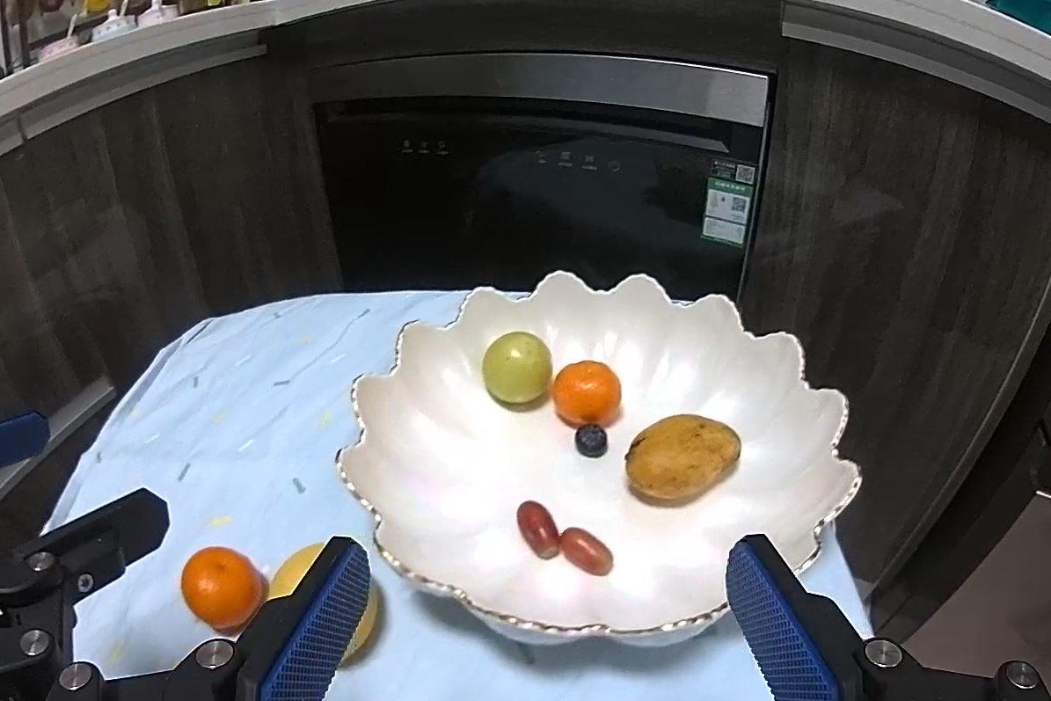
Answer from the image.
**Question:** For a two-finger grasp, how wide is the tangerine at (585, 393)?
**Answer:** about 46 mm

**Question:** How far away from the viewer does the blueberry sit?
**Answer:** about 339 mm

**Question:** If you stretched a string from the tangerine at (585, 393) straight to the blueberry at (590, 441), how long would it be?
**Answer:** about 31 mm

